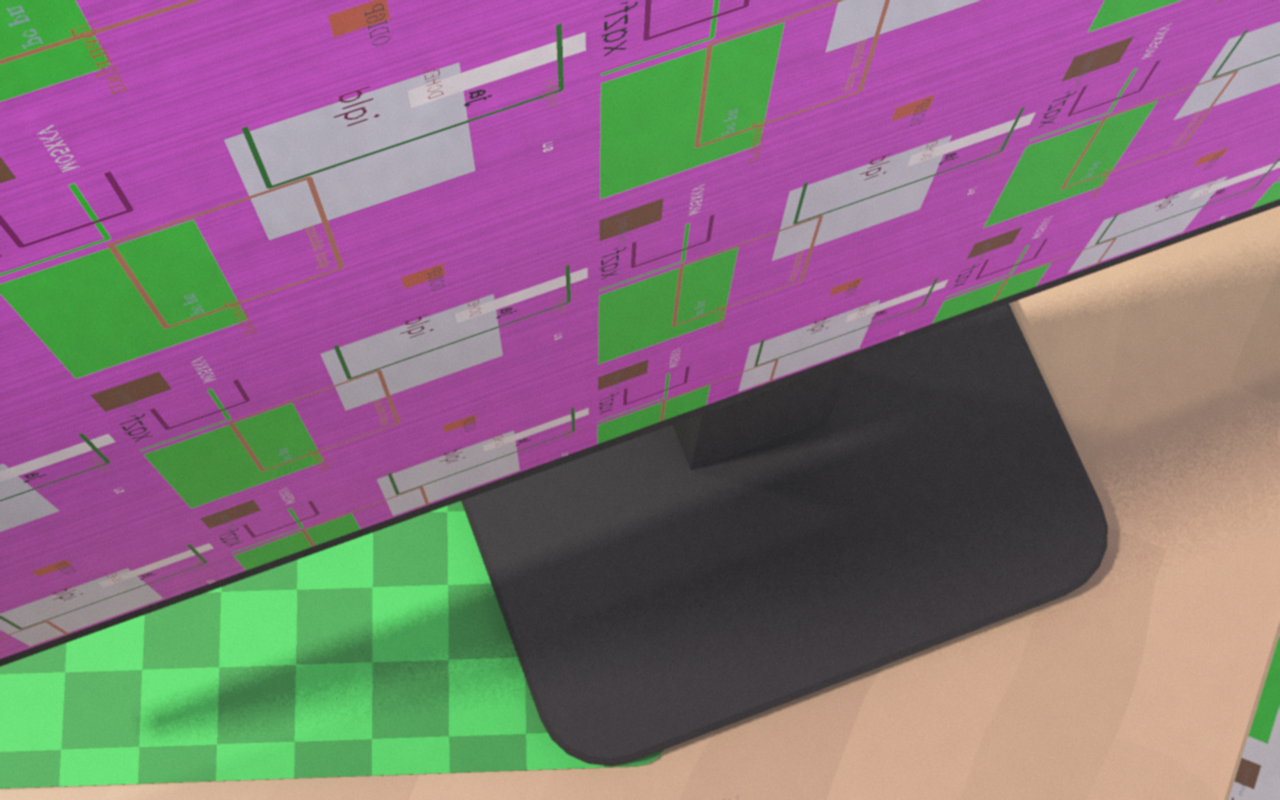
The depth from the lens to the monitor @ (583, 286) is forty-two centimetres.
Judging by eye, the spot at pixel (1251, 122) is fifty centimetres from the camera.
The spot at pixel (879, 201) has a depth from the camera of forty-five centimetres.
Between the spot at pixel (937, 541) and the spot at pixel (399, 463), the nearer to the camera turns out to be the spot at pixel (399, 463).
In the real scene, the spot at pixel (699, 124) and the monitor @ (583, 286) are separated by seven centimetres, point to point.
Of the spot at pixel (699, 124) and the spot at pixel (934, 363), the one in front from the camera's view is the spot at pixel (699, 124).
